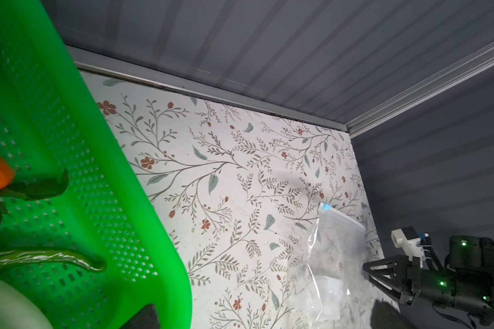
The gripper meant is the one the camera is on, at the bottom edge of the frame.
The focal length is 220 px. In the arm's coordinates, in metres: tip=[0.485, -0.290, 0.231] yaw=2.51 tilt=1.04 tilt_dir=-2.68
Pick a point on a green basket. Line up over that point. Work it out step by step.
Green basket: pixel (28, 109)
Going straight down, the gripper lands at: (173, 306)
Offset right in the image ≈ -0.137 m
Offset up in the image ≈ 0.159 m
Image right, in the arm's axes = (cos(yaw), sin(yaw)) = (cos(2.51), sin(2.51)) = (-0.807, 0.590)
Image up, in the arm's axes = (-sin(yaw), cos(yaw)) = (-0.590, -0.807)
Move = offset right * image right + offset up * image up = -0.137 * (-0.807, 0.590) + 0.159 * (-0.590, -0.807) = (0.017, -0.209) m
New position = tip + move = (0.485, -0.290) + (0.017, -0.209) = (0.502, -0.499) m
Length of the move = sqrt(0.017^2 + (-0.209)^2) = 0.210 m
Already lined up (within 0.02 m)? 0.210 >= 0.02, so no
